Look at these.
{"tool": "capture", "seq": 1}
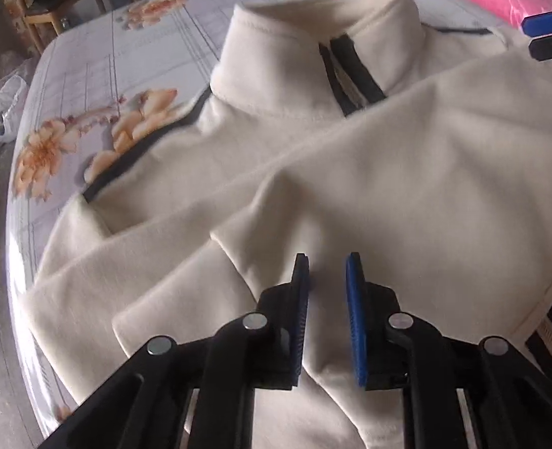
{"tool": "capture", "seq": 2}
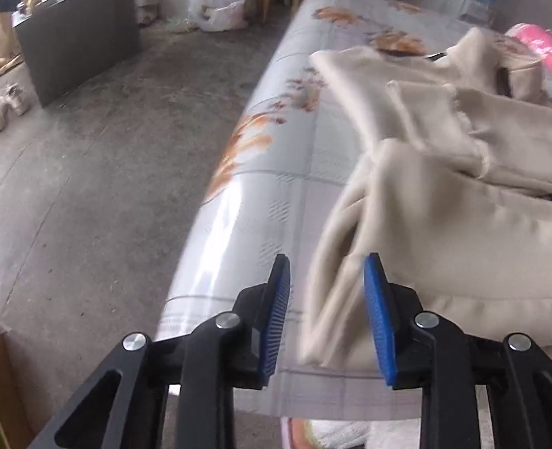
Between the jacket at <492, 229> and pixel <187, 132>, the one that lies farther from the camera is pixel <187, 132>.
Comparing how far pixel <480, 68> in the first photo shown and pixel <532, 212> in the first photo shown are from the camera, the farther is pixel <480, 68> in the first photo shown.
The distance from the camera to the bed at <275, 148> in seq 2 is 23.9 centimeters.
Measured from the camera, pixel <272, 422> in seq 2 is 52.6 centimeters away.
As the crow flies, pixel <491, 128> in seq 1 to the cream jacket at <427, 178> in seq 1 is 7.4 centimeters.
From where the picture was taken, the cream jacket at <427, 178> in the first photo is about 16.0 centimeters away.
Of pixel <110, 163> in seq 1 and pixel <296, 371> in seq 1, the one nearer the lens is pixel <296, 371> in seq 1.
